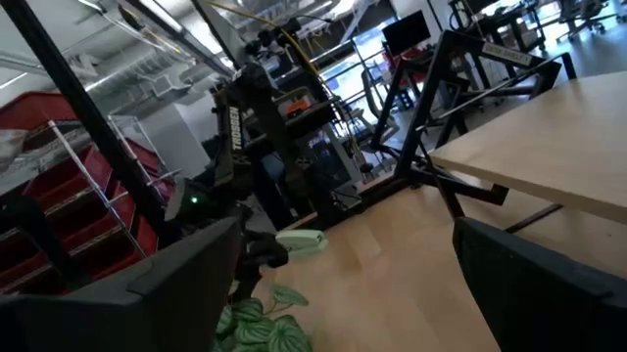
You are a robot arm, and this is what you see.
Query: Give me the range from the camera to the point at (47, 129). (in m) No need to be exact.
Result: Around 2.91 m.
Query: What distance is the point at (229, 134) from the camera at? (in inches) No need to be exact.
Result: Maybe 25 in.
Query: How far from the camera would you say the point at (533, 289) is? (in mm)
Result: It's roughly 71 mm from the lens.
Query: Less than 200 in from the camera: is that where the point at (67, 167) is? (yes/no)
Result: Yes.
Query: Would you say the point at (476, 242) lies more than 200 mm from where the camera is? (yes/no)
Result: No.
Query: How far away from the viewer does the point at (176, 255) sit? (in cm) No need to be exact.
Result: It's about 8 cm away.
